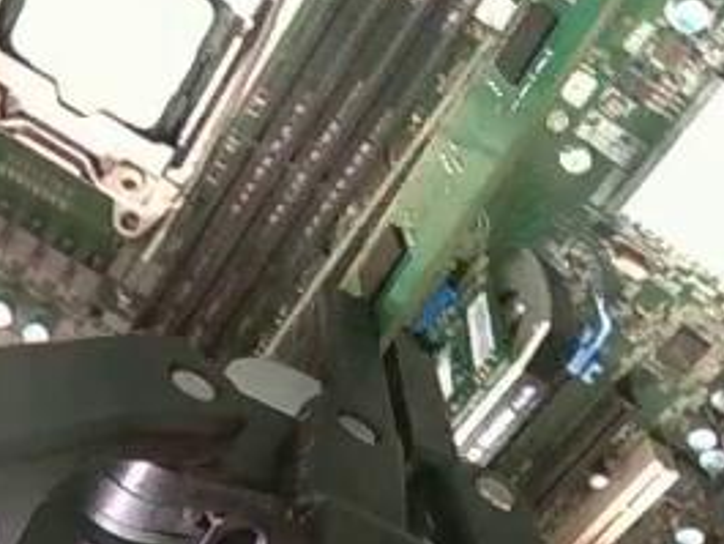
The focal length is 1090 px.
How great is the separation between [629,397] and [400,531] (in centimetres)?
23.2

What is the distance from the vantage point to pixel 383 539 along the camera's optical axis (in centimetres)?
9.8

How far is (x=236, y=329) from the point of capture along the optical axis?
0.32 meters

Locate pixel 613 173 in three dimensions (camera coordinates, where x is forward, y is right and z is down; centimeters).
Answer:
(30.1, 6.7, -2.5)

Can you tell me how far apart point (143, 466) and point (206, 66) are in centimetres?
19.7

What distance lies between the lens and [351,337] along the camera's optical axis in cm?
15.1

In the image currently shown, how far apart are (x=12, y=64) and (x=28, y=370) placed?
0.20 meters

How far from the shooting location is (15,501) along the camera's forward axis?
9.6cm

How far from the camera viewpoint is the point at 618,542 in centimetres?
34.5

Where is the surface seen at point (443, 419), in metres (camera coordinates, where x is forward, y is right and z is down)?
(0.145, 0.011, 0.020)

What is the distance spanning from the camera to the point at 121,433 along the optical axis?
103 millimetres

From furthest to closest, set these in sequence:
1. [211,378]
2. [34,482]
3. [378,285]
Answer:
[378,285] → [211,378] → [34,482]

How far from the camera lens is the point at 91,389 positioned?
0.11m

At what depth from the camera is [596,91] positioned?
293mm

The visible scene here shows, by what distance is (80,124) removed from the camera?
0.29 metres

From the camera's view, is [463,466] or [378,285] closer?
[463,466]

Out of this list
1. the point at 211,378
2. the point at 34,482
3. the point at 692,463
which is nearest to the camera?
the point at 34,482

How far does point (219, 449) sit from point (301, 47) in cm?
18.8

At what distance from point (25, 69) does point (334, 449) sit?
206 mm

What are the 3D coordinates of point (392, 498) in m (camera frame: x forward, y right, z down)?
(0.113, 0.003, 0.024)

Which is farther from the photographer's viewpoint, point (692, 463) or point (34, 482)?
point (692, 463)

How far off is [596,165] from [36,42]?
0.496 feet
